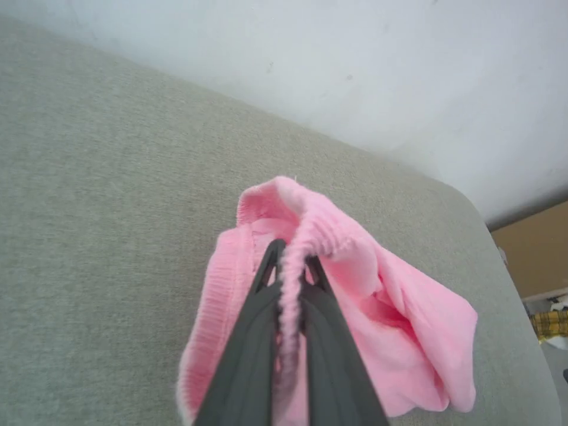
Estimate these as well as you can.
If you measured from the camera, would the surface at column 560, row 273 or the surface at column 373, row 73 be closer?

The surface at column 373, row 73.

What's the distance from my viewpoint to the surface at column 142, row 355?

183mm.

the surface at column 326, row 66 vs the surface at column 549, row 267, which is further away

The surface at column 549, row 267.

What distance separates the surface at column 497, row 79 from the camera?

487mm.

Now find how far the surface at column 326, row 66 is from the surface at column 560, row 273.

1177mm.

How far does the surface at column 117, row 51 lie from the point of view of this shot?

413mm.

